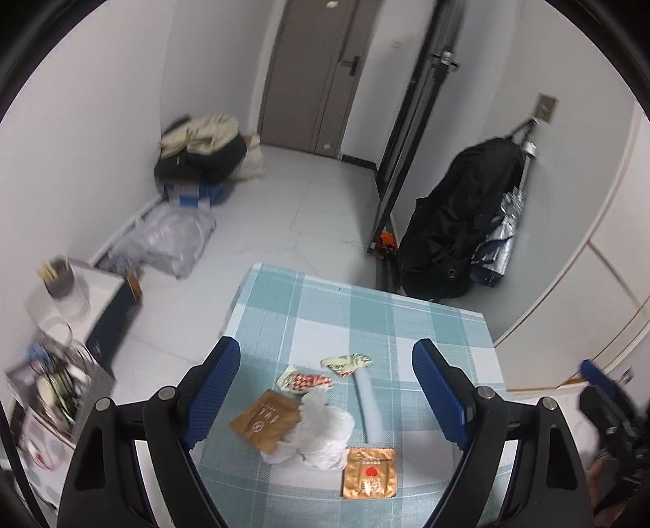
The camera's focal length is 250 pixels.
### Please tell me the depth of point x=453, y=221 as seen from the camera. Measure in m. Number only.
0.467

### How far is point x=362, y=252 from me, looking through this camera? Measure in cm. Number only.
121.3

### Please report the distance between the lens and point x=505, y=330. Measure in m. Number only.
0.409

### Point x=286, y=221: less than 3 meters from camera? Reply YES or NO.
YES.

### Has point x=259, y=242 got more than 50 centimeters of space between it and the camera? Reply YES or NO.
YES.

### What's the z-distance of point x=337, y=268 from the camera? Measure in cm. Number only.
108.6

